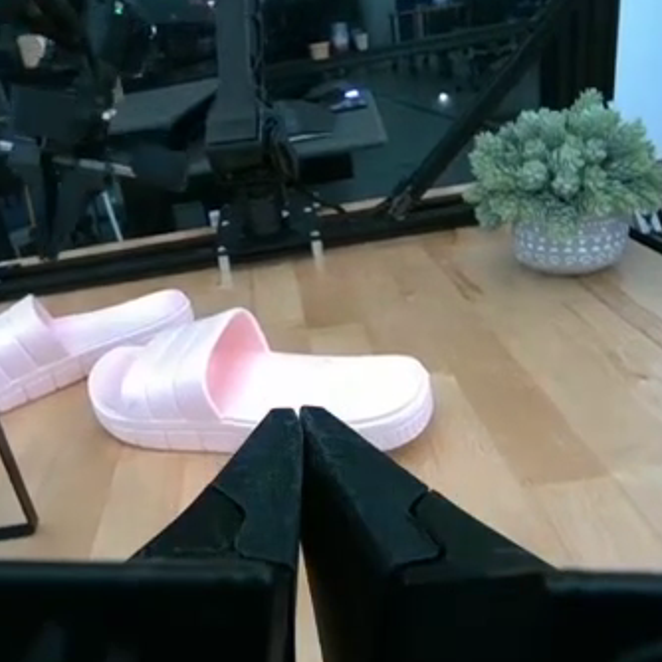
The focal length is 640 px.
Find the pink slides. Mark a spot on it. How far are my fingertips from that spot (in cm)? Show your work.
Where the fingertips would meet: pixel (298, 435), depth ~ 11.0 cm
Pink slides: pixel (264, 375), depth ~ 44.0 cm
Forward = object depth - fingertip depth = 44.0 - 11.0 = 33.0 cm
Right of the fingertips ~ 0.7 cm
Down from the fingertips ~ 1.7 cm
Straight-line distance = sqrt(forward**2 + right**2 + down**2) = sqrt(33.0**2 + 0.7**2 + 1.7**2) = 33.1 cm
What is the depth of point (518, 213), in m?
0.538
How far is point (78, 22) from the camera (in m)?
0.459
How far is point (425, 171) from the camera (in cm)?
72.6
